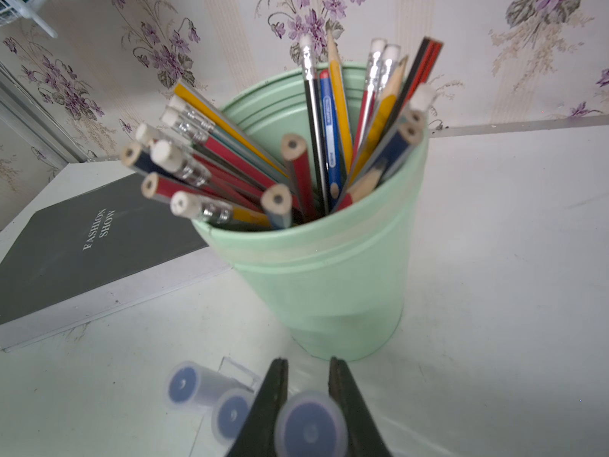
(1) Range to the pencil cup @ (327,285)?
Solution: The camera is 9.9 cm from the pencil cup @ (327,285).
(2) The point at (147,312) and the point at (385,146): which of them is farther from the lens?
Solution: The point at (147,312) lies farther out.
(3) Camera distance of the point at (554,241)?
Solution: About 20.9 cm.
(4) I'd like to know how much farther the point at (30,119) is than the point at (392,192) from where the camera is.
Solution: Roughly 37.5 cm farther from the camera.
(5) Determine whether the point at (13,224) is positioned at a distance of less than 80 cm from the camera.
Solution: yes
